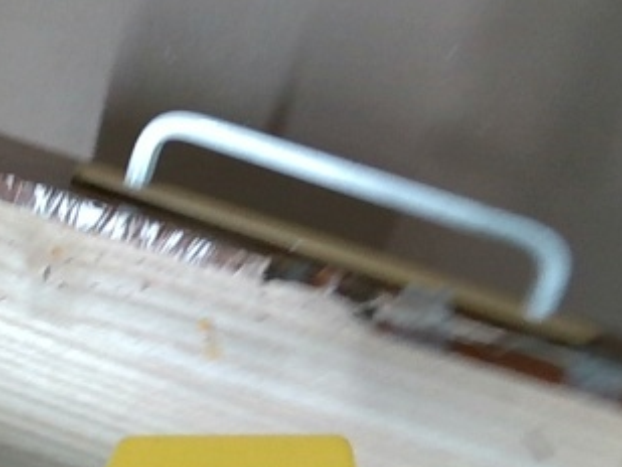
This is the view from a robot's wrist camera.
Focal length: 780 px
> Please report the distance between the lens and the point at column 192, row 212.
The camera is 11.1 inches from the point at column 192, row 212.
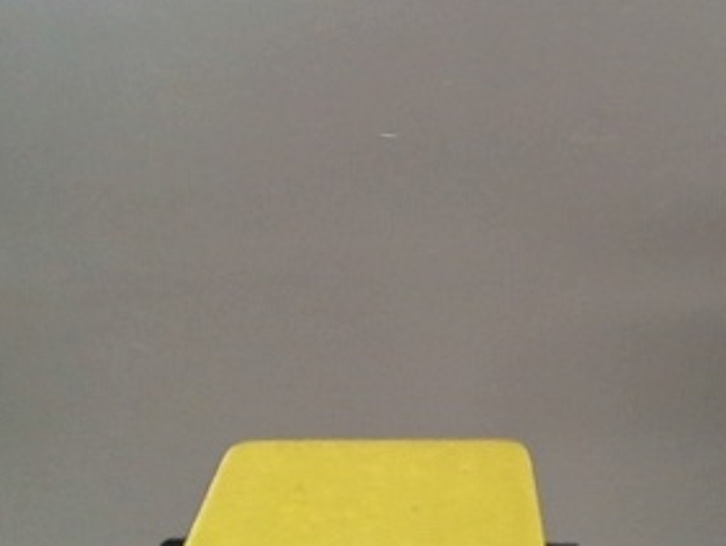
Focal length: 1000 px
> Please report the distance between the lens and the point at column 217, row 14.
The camera is 20.8 inches from the point at column 217, row 14.
